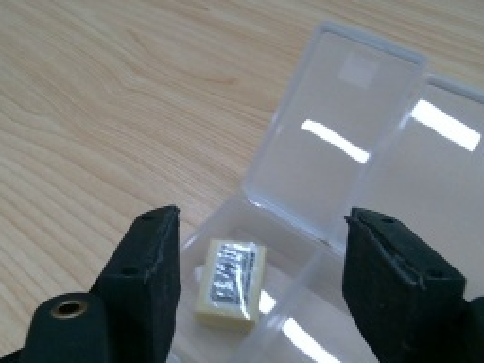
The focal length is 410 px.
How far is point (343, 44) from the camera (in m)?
0.15
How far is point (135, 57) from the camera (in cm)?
27.2
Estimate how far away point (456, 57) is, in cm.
26.9
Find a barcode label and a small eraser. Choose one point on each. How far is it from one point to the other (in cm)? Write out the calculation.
Barcode label: at (235, 254), depth ≈ 16.3 cm
Small eraser: at (225, 307), depth ≈ 15.2 cm
Offset in the image plane ≈ 1.9 cm
Depth offset = 16.3 - 15.2 = 1.1 cm
Total distance = √(offset in the image plane² + depth offset²) = √(1.9² + 1.1²) = 2.2 cm
